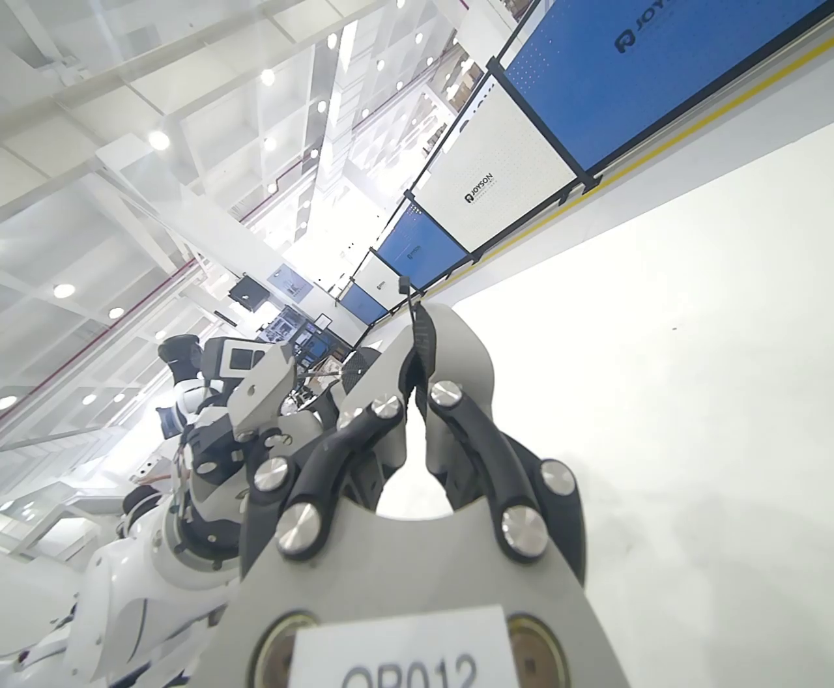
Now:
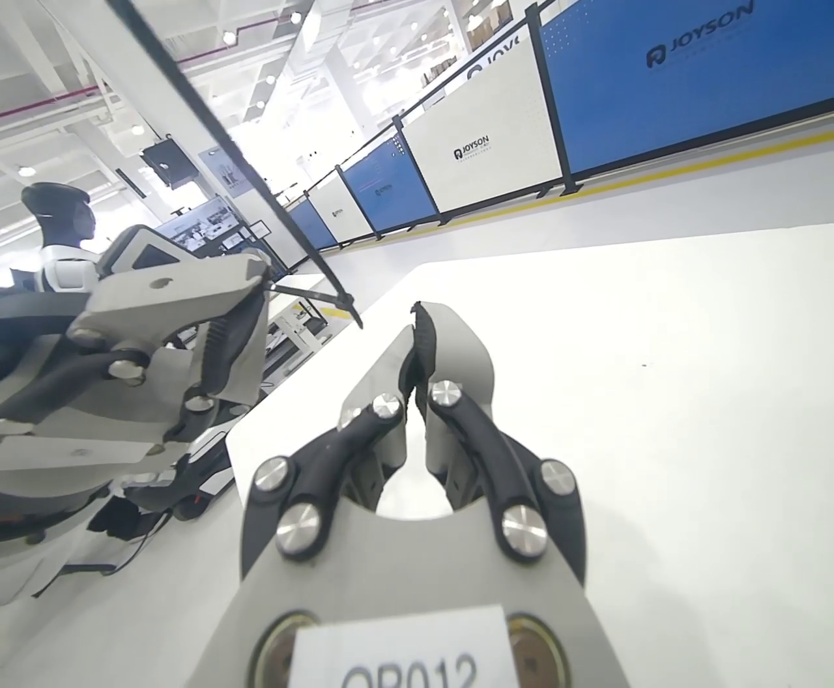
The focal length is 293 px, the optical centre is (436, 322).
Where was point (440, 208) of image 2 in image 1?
[469, 249]
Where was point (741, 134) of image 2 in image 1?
[752, 64]
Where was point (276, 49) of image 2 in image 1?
[306, 181]
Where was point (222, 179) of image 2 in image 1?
[287, 292]
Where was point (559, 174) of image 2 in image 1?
[573, 177]
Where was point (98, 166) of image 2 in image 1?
[202, 314]
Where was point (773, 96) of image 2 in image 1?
[769, 17]
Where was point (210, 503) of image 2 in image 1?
hidden
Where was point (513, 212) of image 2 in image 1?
[538, 228]
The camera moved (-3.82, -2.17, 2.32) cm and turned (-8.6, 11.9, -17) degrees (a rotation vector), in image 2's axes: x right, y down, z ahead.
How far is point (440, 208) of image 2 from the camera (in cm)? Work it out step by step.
In image 1: (469, 249)
Lens distortion: small
Without the rotation = (469, 249) rotated by (8.6, -11.9, 17) degrees = (436, 206)
Parallax in x = 436 - 440 = -4 px, too small to triangulate
Depth by eye ≈ 311.6 cm
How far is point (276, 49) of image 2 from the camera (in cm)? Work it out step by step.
In image 1: (306, 181)
Lens distortion: small
Without the rotation = (306, 181) rotated by (8.6, -11.9, 17) degrees = (274, 50)
Parallax in x = 274 - 276 = -2 px, too small to triangulate
Depth by eye ≈ 380.3 cm
